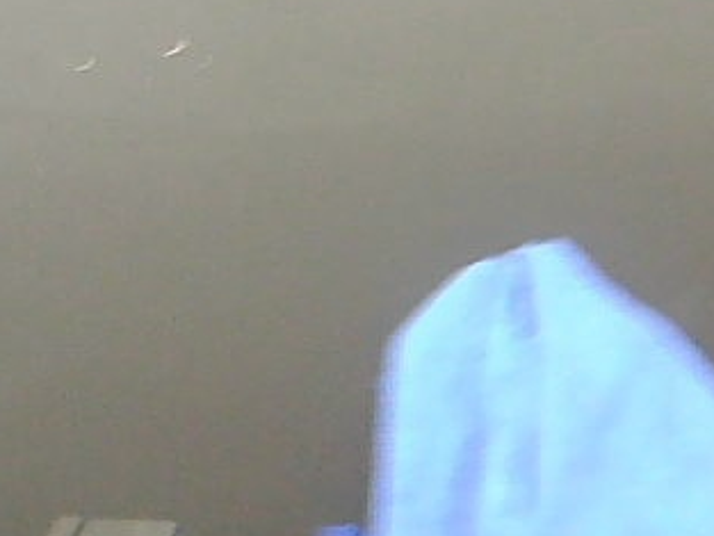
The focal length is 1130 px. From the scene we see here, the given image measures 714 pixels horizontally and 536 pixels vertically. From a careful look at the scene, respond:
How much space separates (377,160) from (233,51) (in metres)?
0.12

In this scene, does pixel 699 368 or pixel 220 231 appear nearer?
pixel 699 368

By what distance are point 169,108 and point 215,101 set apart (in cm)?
2.2

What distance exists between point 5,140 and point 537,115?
258 mm

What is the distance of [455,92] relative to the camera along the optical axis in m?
0.56

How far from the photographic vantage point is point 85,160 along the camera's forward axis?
1.815ft

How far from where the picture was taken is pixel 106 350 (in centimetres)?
46.6

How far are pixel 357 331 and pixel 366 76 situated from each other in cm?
17.4

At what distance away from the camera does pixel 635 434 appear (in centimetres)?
37.1

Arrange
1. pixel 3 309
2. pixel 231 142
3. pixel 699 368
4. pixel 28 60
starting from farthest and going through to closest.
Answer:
pixel 28 60
pixel 231 142
pixel 3 309
pixel 699 368

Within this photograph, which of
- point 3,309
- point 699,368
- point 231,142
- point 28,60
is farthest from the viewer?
point 28,60

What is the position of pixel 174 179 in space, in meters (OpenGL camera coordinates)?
(-0.084, 0.041, -0.536)

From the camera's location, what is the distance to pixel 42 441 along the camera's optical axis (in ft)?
1.44

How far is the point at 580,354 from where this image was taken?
1.287 ft

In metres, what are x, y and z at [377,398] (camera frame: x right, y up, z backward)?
(0.008, -0.050, -0.431)

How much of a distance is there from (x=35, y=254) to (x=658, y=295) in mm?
269

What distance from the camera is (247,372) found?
1.470ft

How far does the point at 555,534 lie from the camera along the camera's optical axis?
35.2 cm

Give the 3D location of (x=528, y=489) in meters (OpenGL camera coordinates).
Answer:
(0.055, -0.072, -0.361)

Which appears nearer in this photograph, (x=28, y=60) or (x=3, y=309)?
(x=3, y=309)

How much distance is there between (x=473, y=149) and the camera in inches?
20.88

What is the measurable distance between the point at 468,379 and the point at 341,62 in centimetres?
24.5
